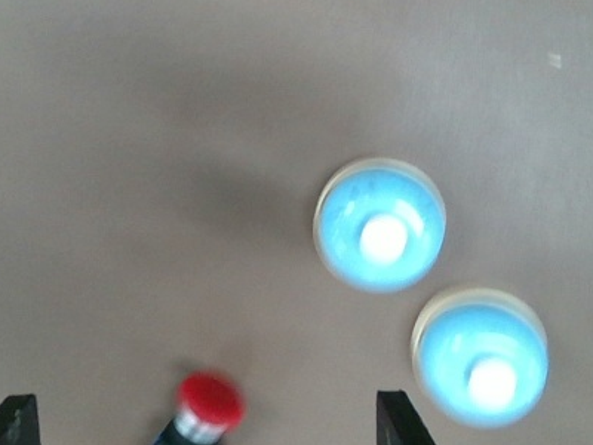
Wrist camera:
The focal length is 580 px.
Question: After going 6 cm forward, am I still short of the red push button located at <190, 442>? Yes or no?
Answer: yes

Question: does the gripper need to shift right to line up with the red push button located at <190, 442>
Yes or no?
Answer: no

Question: Give the horizontal offset in the image from the fingertips to the bells located at <380, 226>. Answer in a sentence.
Answer: I'd say 7.1 cm right.

Question: In the approach direction, what's the distance between the fingertips and the bells located at <380, 226>? Tell me briefly.
Answer: Close to 9.3 cm.

